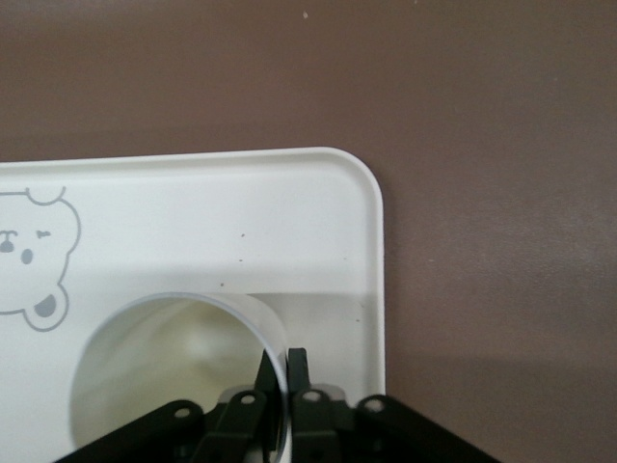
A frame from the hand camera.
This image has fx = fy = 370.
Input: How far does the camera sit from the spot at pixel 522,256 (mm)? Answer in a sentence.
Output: The spot at pixel 522,256 appears at a camera distance of 191 mm.
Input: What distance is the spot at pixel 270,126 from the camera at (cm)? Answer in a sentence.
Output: In camera coordinates, the spot at pixel 270,126 has a depth of 21.8 cm.
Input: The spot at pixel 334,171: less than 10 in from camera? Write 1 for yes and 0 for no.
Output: 1
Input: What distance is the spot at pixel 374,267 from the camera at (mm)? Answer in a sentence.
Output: The distance between the lens and the spot at pixel 374,267 is 197 mm.
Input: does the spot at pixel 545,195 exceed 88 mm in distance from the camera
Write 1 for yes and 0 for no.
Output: 1
